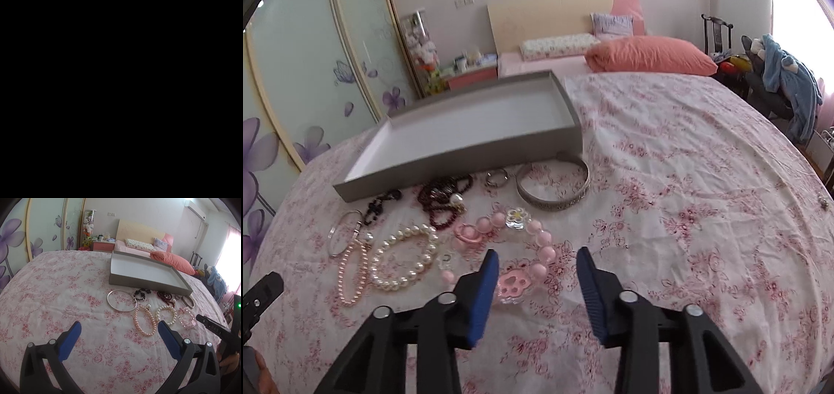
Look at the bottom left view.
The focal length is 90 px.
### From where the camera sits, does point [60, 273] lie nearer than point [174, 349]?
No

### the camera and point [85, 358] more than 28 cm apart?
No

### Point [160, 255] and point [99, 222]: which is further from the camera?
Point [99, 222]

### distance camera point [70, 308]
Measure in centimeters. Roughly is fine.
17 cm

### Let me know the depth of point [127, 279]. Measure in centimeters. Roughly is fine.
24 cm

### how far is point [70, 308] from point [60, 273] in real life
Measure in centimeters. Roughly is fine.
15 cm

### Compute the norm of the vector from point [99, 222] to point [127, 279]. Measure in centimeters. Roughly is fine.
217 cm

